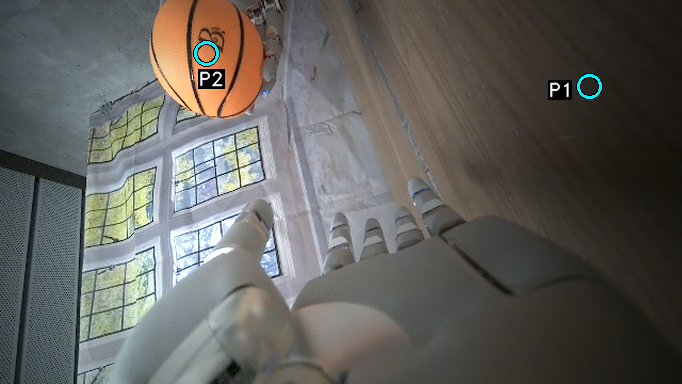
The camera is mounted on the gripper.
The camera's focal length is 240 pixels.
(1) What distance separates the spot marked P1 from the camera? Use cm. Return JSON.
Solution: {"result_cm": 9.4}
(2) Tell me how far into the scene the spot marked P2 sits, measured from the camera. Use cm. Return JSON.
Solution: {"result_cm": 22.9}
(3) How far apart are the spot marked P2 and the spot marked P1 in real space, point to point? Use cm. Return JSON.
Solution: {"result_cm": 27.7}
